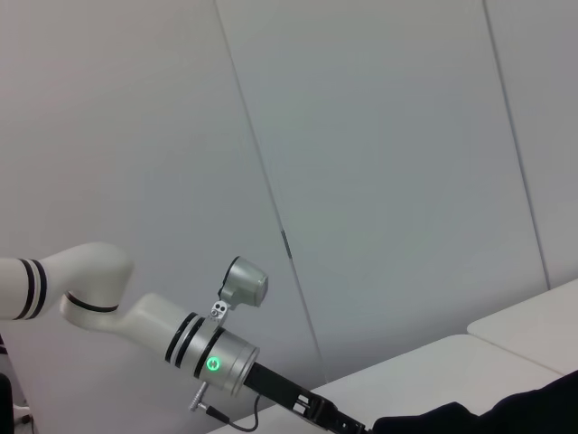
Along the camera's viewing axis, the surface at (509, 114) is 87 cm out.
Measured from the camera, the grey panelled wall seen at (361, 136) is 83 cm away.
The surface at (480, 365) is at a depth of 71 cm.
The camera sees the surface at (472, 199) at a depth of 87 cm.
